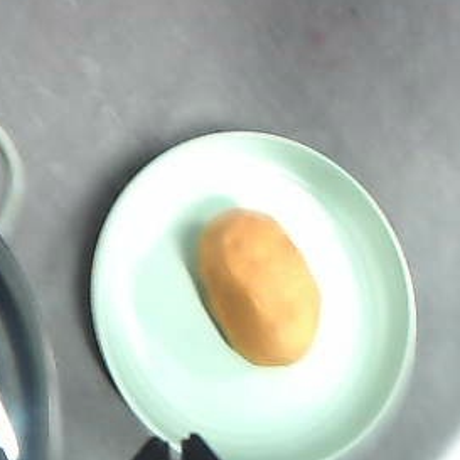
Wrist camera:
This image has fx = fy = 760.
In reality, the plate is 21cm wide.
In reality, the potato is 6cm wide.
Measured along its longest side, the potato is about 9cm.
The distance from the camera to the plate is 46cm.
